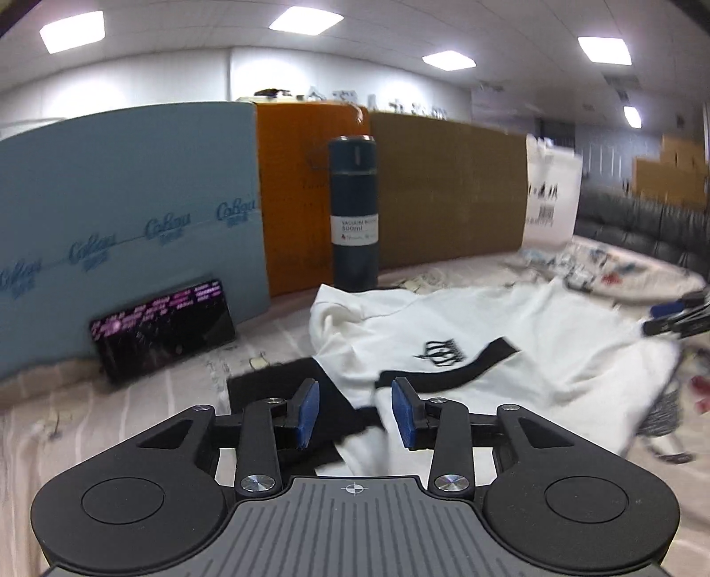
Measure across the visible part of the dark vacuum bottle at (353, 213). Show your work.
Real span ≈ 6.6 cm
Opposite edges: (330, 214), (378, 213)
Span in the image = √((378 − 330)² + (214 − 213)²) = 48 px
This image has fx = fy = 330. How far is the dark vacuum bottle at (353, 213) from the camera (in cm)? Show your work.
Depth = focal length × real span ÷ span in the image = 330 × 6.6 ÷ 48 = 45.4 cm
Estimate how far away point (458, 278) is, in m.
0.501
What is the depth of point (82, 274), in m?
0.235
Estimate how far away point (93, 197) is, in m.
0.227
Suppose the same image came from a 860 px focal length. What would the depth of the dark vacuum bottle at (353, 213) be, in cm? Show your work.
Depth = focal length × real span ÷ span in the image = 860 × 6.6 ÷ 48 = 118.2 cm
